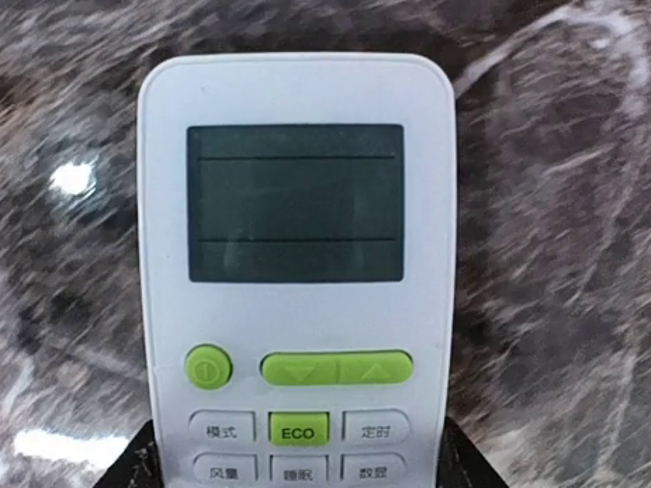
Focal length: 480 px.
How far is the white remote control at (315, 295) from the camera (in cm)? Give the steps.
Physical size ≈ 5.5 cm
Edges: (144, 295), (452, 295)
Size in the image = 452 − 144 = 308 px
Depth = focal length × physical size ÷ size in the image = 480 × 5.5 ÷ 308 = 8.6 cm
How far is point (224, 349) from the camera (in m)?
0.082
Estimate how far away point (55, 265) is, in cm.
10.6
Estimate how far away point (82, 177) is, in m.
0.103
